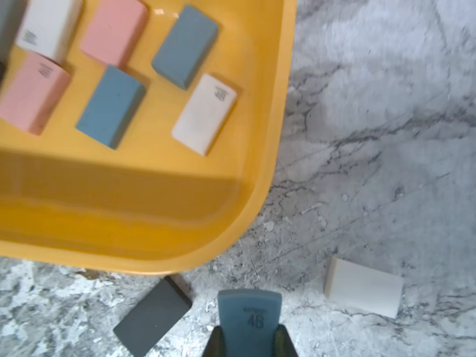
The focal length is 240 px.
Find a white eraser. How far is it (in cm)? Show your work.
Location: (212, 99)
Edge pixels: (186, 146), (221, 82)
Size in pixels = √((221 - 186)² + (146 - 82)²) = 73 px
Real size ≈ 4.5 cm
Distance from the camera = focal length · real size / size in pixels = 240 · 4.5 / 73 = 14.8 cm
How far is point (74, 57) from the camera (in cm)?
16.3
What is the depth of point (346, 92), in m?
0.171
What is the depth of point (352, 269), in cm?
15.3
